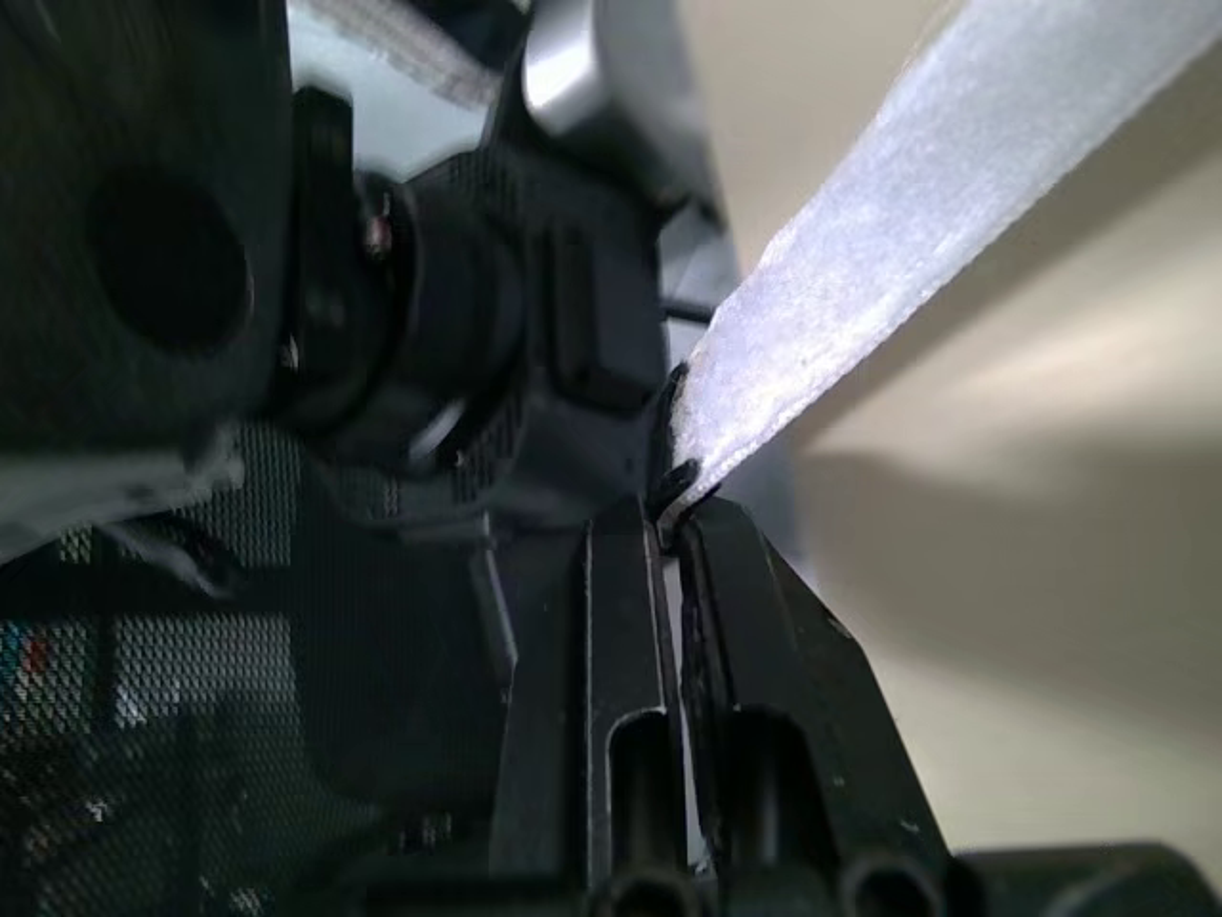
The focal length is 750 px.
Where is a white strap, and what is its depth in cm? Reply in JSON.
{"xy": [900, 230], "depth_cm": 8.6}
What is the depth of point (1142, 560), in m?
0.082
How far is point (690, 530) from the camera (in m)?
0.087
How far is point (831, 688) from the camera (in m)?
0.066
